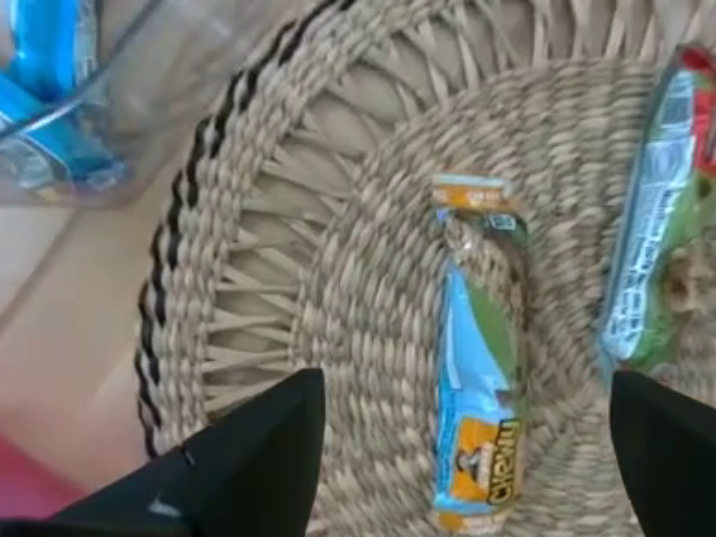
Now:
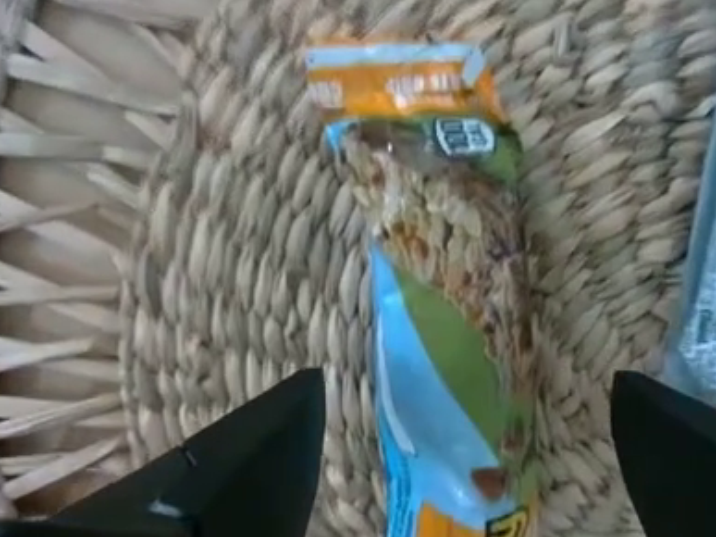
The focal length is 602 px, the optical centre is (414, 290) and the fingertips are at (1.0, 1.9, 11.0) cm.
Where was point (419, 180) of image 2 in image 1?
[480, 238]
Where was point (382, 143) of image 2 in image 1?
[464, 219]
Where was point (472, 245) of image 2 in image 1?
[503, 272]
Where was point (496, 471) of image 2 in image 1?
[507, 392]
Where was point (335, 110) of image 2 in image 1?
[443, 203]
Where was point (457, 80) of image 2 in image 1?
[499, 196]
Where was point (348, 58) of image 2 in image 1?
[449, 180]
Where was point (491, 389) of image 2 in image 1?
[508, 347]
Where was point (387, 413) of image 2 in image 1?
[448, 365]
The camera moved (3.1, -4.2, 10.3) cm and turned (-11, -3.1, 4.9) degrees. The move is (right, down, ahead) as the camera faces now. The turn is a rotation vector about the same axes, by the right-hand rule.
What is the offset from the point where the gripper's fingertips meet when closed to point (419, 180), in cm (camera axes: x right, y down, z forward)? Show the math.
Match in image 1: (480, 238)
Lens distortion: small
With the camera's turn undone = (480, 238) rotated by (11, 3.1, -4.9) degrees = (506, 110)
Disparity in x = 506 - 419 = 87 px
Pixels from centre = 506 - 414 = 92 px
Depth = (focal length · move right - pixels from centre · move ahead) / disparity = (602 · 3.1 - 92 · 10.3) / 87 = (1866.2 - 947.6) / 87 = 918.6 / 87 = 10.6 cm
Right of the camera = (x - centre x) · depth / focal length = (419 - 414) · 10.6 / 602 = 0.1 cm
Down from the camera = (y - centre y) · depth / focal length = (180 - 290) · 10.6 / 602 = -1.9 cm
Offset = (right, down, depth) - fingertips = (0.1, -1.9, 10.6) - (1.0, 1.9, 11.0) = (-0.9, -3.8, -0.4) cm
Between the fingers? no
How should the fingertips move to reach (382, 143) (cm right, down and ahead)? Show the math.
Match in image 1: (464, 219)
Lens distortion: small
With the camera's turn undone = (464, 219) rotated by (11, 3.1, -4.9) degrees = (488, 91)
Disparity in x = 488 - 382 = 106 px
Pixels from centre = 488 - 414 = 74 px
Depth = (focal length · move right - pixels from centre · move ahead) / disparity = (602 · 3.1 - 74 · 10.3) / 106 = (1866.2 - 762.2) / 106 = 1104 / 106 = 10.4 cm
Right of the camera = (x - centre x) · depth / focal length = (382 - 414) · 10.4 / 602 = -0.6 cm
Down from the camera = (y - centre y) · depth / focal length = (143 - 290) · 10.4 / 602 = -2.5 cm
Offset = (right, down, depth) - fingertips = (-0.6, -2.5, 10.4) - (1.0, 1.9, 11.0) = (-1.6, -4.4, -0.6) cm
Between the fingers? no
